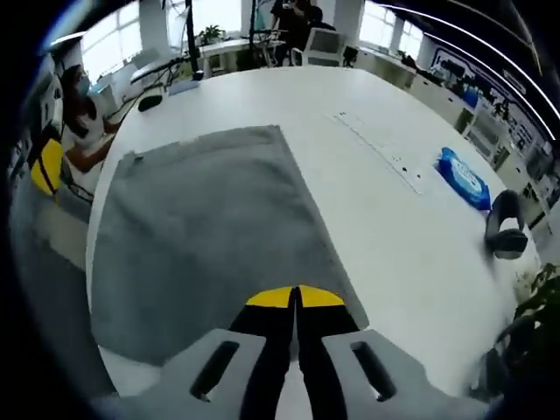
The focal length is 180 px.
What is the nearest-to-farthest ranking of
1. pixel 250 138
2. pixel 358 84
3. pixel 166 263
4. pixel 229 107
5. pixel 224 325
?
pixel 224 325, pixel 166 263, pixel 250 138, pixel 229 107, pixel 358 84

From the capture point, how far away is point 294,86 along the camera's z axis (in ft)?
1.594

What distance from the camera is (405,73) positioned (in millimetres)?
2178

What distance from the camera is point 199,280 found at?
16.7cm

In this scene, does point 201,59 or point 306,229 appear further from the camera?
point 201,59

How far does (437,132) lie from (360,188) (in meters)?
0.470

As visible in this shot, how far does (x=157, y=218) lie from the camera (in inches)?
8.04

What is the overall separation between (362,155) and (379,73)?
128.84 inches

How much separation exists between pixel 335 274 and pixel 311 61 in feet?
6.991

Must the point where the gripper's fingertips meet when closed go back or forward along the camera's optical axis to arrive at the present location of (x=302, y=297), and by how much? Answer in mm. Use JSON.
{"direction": "back", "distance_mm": 36}

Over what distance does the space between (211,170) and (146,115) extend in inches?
16.34

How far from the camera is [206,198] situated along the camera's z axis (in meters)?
0.228

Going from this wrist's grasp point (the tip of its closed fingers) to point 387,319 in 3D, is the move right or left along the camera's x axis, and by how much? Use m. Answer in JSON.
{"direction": "right", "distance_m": 0.095}

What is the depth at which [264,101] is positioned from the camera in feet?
1.324

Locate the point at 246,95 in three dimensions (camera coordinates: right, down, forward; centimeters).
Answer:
(-11.7, -28.9, 42.5)

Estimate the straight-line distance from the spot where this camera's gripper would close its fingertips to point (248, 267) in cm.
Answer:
7.7

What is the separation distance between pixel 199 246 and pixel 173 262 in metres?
0.038

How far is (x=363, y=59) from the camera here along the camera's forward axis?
87.94 inches

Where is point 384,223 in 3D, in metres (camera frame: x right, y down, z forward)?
(0.126, 0.026, 0.224)

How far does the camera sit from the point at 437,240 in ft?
0.695

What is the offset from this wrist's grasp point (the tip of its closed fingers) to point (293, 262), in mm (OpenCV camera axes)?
(-8, 7, 61)

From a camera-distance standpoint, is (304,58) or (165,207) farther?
(304,58)

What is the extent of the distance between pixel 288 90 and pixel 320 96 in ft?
0.308

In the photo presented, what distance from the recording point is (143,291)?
0.147 meters

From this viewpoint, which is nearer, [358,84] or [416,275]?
[416,275]

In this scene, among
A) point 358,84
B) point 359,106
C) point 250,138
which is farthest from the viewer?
point 358,84

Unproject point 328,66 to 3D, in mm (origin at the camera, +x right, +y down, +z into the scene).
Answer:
(191, -681, 722)
